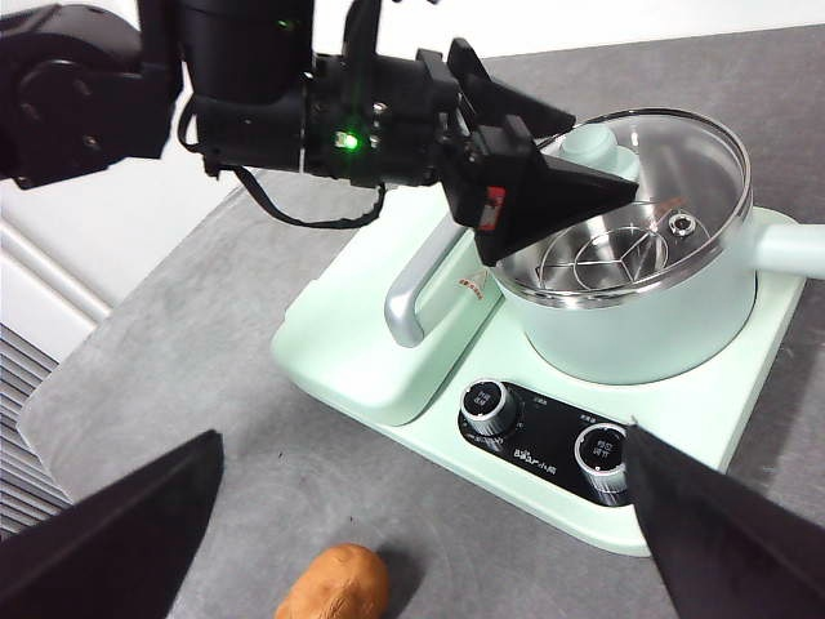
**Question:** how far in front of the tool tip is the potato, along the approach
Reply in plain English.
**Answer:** Roughly 17.7 centimetres.

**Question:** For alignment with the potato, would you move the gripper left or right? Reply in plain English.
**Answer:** Should be left.

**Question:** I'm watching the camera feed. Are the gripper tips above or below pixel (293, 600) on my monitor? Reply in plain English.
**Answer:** In the camera image, the gripper tips are above pixel (293, 600).

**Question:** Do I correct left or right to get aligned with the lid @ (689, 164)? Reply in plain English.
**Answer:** From what I can see, right.

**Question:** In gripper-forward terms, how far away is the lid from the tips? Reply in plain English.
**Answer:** 25.2 centimetres forward.

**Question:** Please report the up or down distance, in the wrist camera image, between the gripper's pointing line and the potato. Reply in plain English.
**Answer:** I'd say 22.4 centimetres down.

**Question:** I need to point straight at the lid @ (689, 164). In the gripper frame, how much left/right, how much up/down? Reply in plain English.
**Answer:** You'd move 15.8 centimetres right and 2.6 centimetres up.

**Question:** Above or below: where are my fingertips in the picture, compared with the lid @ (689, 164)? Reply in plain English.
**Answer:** In the picture, the fingertips are below the lid @ (689, 164).

